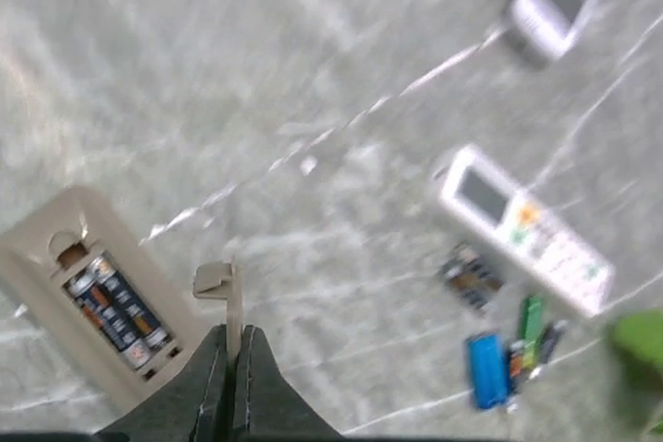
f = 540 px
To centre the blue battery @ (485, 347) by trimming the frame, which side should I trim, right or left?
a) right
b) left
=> b)
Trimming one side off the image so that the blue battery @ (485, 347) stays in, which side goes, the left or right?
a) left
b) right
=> a)
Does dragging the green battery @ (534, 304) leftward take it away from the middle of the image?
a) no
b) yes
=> a)
